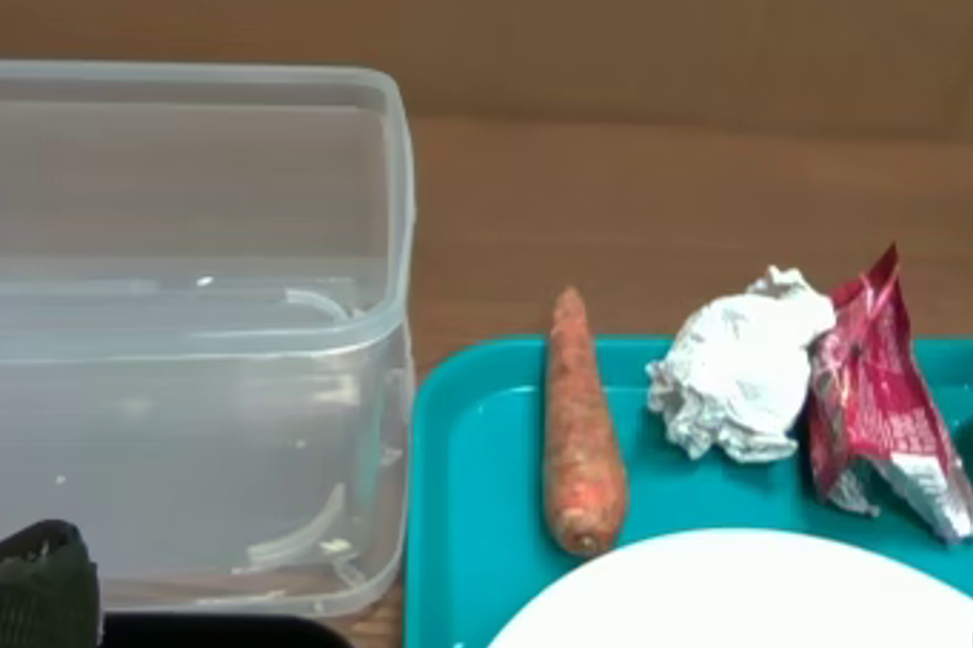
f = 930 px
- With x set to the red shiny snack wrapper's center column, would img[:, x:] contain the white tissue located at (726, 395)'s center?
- No.
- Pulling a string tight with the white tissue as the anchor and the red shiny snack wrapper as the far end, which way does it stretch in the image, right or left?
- Right.
